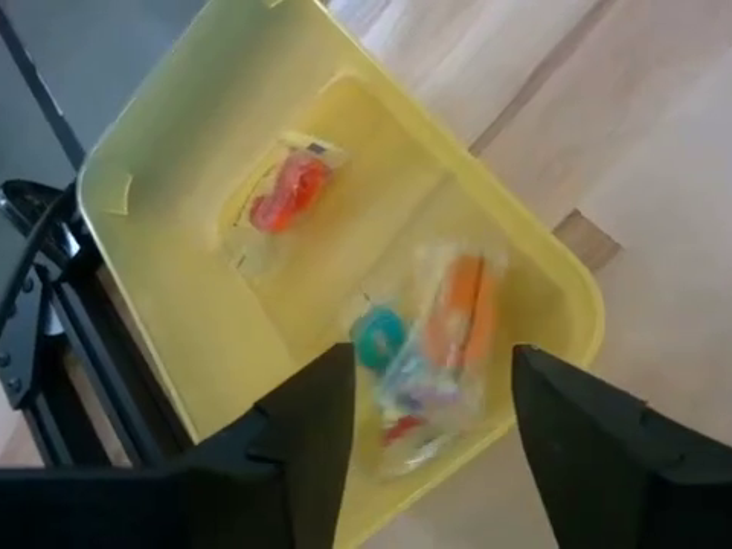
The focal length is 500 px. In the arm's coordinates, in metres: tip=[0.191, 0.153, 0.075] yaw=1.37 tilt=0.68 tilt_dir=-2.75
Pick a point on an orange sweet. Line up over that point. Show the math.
Orange sweet: pixel (455, 311)
Where the gripper would land: (510, 370)
Error right in the image ≈ -0.014 m
Error up in the image ≈ 0.021 m
Image right, in the arm's axes = (cos(yaw), sin(yaw)) = (cos(1.37), sin(1.37)) = (0.199, 0.980)
Image up, in the arm's axes = (-sin(yaw), cos(yaw)) = (-0.980, 0.199)
Move = error right × image right + error up × image up = -0.014 × (0.199, 0.980) + 0.021 × (-0.980, 0.199) = (-0.023, -0.010) m
Goal = tip + move = (0.191, 0.153) + (-0.023, -0.010) = (0.168, 0.143) m
Distance to move = √((-0.023)² + (-0.010)²) = 0.025 m
Lined up before the move (within 0.02 m)? 0.025 ≥ 0.02, so no
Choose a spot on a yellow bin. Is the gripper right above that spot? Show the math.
Yellow bin: pixel (188, 168)
Where the gripper would land: (510, 370)
Error right in the image ≈ -0.136 m
Error up in the image ≈ 0.093 m
Image right, in the arm's axes = (cos(yaw), sin(yaw)) = (cos(1.37), sin(1.37)) = (0.199, 0.980)
Image up, in the arm's axes = (-sin(yaw), cos(yaw)) = (-0.980, 0.199)
Move = error right × image right + error up × image up = -0.136 × (0.199, 0.980) + 0.093 × (-0.980, 0.199) = (-0.118, -0.115) m
Goal = tip + move = (0.191, 0.153) + (-0.118, -0.115) = (0.073, 0.038) m
Distance to move = √((-0.118)² + (-0.115)²) = 0.165 m
Lined up (within 0.02 m)? 0.165 ≥ 0.02, so no
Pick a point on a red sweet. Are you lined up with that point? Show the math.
Red sweet: pixel (285, 192)
Where the gripper would land: (510, 370)
Error right in the image ≈ -0.094 m
Error up in the image ≈ 0.080 m
Image right, in the arm's axes = (cos(yaw), sin(yaw)) = (cos(1.37), sin(1.37)) = (0.199, 0.980)
Image up, in the arm's axes = (-sin(yaw), cos(yaw)) = (-0.980, 0.199)
Move = error right × image right + error up × image up = -0.094 × (0.199, 0.980) + 0.080 × (-0.980, 0.199) = (-0.097, -0.076) m
Goal = tip + move = (0.191, 0.153) + (-0.097, -0.076) = (0.094, 0.077) m
Distance to move = √((-0.097)² + (-0.076)²) = 0.123 m
Lined up (within 0.02 m)? 0.123 ≥ 0.02, so no
